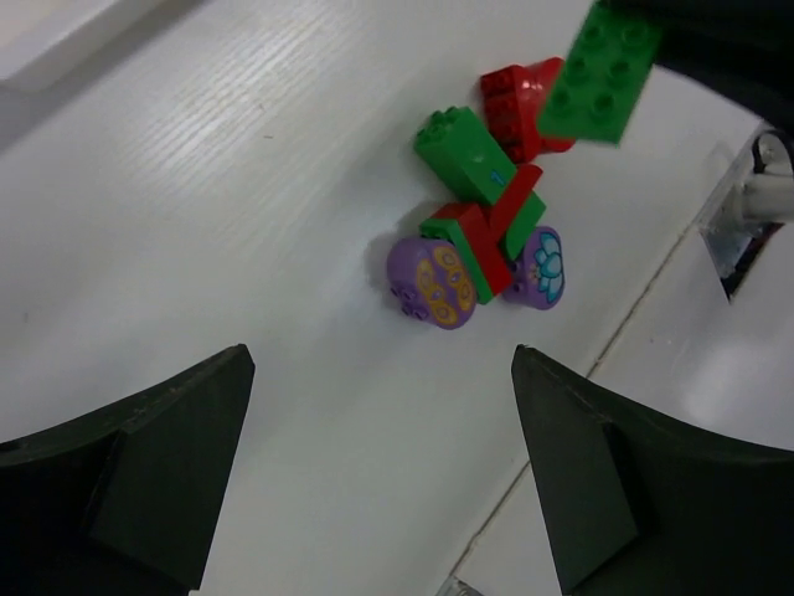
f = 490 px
Suppose the green brick at (448, 230) is pushed on its right side, camera view. Does it slide toward the green lego at (593, 98)? -> No.
Measured horizontally, which is nearer the right border of the photo: the green lego at (593, 98) or the green brick at (448, 230)? -> The green lego.
With y measured upward from the image's bottom edge, which of the green lego at (593, 98) or the green brick at (448, 230) comes first when sorting by y ascending? -> The green brick.
In pixel coordinates where y counts downward from the top row, which of the green lego at (593, 98) or the green brick at (448, 230) has the smaller y value? -> The green lego.
Which of the green lego at (593, 98) or the green brick at (448, 230) could a straight wire from the camera reach only using the longer length? -> The green brick.
